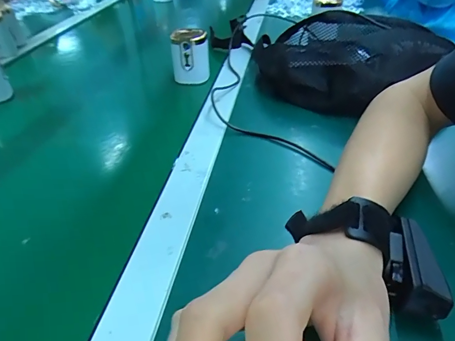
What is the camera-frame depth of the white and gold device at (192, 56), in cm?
56.3
